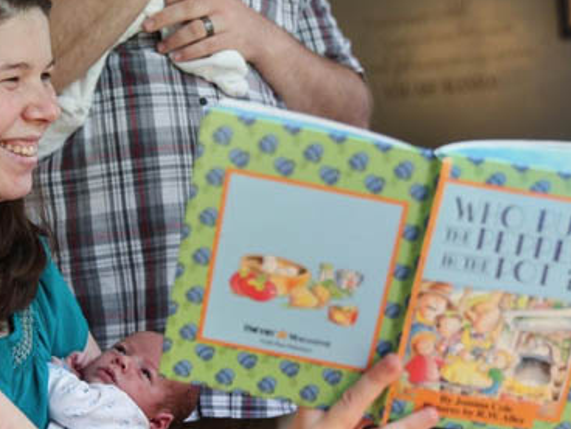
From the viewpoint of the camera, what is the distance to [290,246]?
3.47ft

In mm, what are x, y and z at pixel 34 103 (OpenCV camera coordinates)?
(-243, -108, 1384)

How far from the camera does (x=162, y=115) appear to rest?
1998 mm

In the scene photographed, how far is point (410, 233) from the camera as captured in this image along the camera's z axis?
1.04 metres

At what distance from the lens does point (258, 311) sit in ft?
3.53

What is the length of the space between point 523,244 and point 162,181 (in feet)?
3.37

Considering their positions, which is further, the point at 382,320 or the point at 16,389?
the point at 16,389

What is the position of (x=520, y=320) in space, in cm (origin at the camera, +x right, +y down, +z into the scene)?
(17, 8, 105)

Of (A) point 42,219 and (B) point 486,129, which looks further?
(B) point 486,129

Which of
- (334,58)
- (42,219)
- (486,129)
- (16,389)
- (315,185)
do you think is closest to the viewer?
(315,185)

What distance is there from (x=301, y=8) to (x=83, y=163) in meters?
0.47

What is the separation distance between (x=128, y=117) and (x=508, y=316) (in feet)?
3.40

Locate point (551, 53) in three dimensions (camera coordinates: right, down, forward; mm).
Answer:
(1332, -804, 7109)

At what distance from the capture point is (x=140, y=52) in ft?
6.57

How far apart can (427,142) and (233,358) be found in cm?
639

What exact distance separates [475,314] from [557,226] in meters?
0.09

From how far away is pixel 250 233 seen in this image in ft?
3.47

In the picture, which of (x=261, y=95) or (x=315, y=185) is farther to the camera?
(x=261, y=95)

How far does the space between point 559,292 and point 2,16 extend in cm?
63

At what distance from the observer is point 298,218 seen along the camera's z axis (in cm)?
105

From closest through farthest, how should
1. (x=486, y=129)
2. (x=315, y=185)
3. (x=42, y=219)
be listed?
(x=315, y=185) < (x=42, y=219) < (x=486, y=129)

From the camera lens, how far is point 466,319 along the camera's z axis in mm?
1054

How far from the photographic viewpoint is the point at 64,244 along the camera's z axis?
202 centimetres
